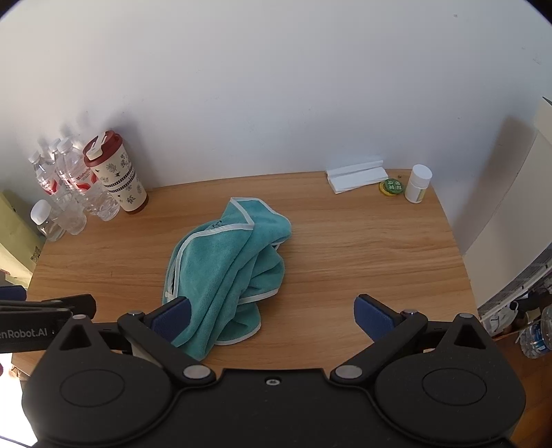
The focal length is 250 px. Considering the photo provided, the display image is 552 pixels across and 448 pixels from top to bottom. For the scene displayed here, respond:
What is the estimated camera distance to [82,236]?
0.52 m

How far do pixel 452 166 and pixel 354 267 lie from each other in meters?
0.38

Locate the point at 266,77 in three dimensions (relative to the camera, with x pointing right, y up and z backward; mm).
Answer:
(-13, 265, -375)

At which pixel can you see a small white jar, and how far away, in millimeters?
(418,183), 424 millimeters

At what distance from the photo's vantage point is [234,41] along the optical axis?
0.32 m

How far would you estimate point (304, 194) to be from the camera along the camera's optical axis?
507 millimetres

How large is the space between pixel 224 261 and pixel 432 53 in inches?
19.15

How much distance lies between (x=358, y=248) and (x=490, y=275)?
38.8 centimetres

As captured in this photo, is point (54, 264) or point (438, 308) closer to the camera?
point (438, 308)

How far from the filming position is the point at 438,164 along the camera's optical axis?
498mm

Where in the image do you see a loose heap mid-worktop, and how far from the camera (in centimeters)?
(227, 264), 35.3 centimeters

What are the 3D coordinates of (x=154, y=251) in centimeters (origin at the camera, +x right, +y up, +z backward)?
(-23.1, -2.7, -47.0)

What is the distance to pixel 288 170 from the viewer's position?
541mm

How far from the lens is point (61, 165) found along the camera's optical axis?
1.341 feet

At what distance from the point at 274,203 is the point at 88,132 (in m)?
0.44

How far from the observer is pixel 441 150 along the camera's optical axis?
0.47 meters

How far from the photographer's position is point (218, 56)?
33.8cm

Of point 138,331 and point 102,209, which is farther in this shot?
point 102,209

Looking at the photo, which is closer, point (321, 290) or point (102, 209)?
point (321, 290)
